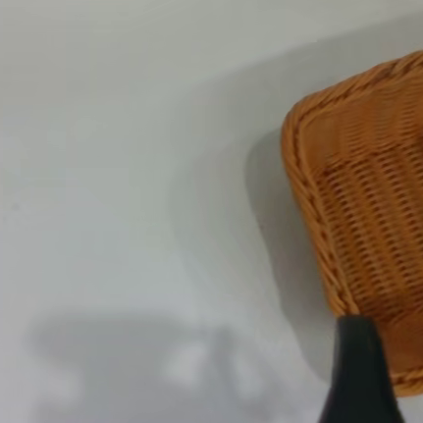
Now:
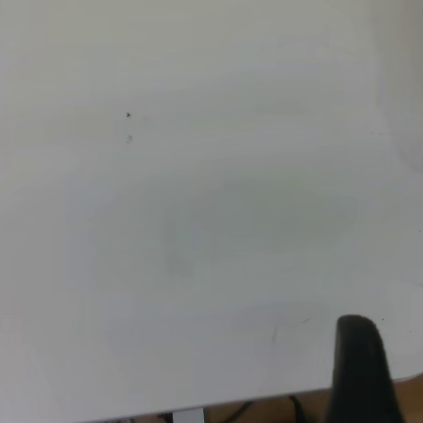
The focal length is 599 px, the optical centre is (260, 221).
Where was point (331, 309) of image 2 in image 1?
out of view
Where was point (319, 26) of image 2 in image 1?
[148, 241]
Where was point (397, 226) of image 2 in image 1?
out of view
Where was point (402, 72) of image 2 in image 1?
[253, 295]
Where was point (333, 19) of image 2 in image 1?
[163, 229]
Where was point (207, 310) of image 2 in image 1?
out of view
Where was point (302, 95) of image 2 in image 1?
[140, 348]
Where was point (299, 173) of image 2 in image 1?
out of view
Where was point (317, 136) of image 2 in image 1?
[165, 404]
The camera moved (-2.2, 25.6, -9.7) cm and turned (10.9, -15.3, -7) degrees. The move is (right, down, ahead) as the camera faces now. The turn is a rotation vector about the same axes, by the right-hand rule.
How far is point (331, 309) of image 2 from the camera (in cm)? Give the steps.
Same point in image 1: out of view, so can't triangulate
Depth ≈ 41.3 cm
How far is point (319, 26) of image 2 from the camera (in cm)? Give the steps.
Same point in image 1: (148, 241)
Lens distortion: small
Corrected for the turn = (148, 241) rotated by (-10.9, 15.3, 7) degrees = (300, 352)
Parallax in y = 352 - 26 = 326 px
Pixels from centre = 352 - 221 = 131 px
Depth = (focal length · move down - pixels from centre · move ahead) / parallax = (599 · 25.6 - 131 · (-9.7)) / 326 = (15334.4 - (-1270.7)) / 326 = 16605.1 / 326 = 50.9 cm
